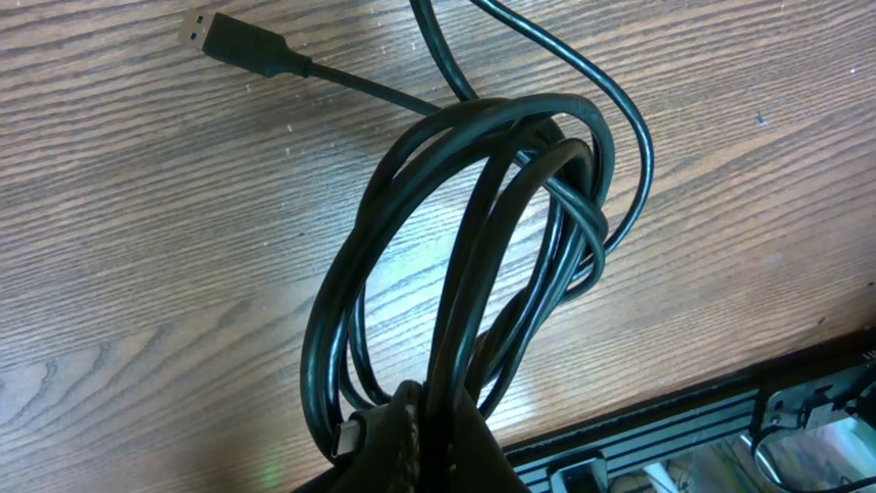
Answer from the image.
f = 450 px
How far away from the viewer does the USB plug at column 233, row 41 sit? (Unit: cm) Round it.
approximately 17 cm
